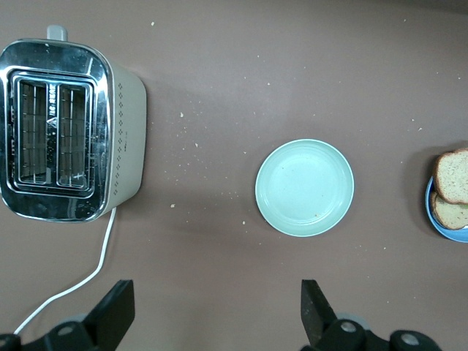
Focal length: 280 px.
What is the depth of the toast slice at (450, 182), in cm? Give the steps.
Actual span ≈ 10.1 cm
Edges: (450, 152), (450, 202)
Span in pixels = 202 - 152 = 50 px
Depth = focal length · actual span / span in pixels = 280 · 10.1 / 50 = 56.6 cm
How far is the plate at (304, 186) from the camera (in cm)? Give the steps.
Actual span ≈ 19.9 cm
Edges: (255, 187), (353, 187)
Span in pixels = 353 - 255 = 98 px
Depth = focal length · actual span / span in pixels = 280 · 19.9 / 98 = 56.9 cm
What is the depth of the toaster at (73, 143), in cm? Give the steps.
Actual span ≈ 24.0 cm
Edges: (73, 43), (73, 221)
Span in pixels = 221 - 43 = 178 px
Depth = focal length · actual span / span in pixels = 280 · 24.0 / 178 = 37.8 cm
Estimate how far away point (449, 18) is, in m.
0.54
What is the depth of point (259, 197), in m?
0.57
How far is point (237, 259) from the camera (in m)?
0.61
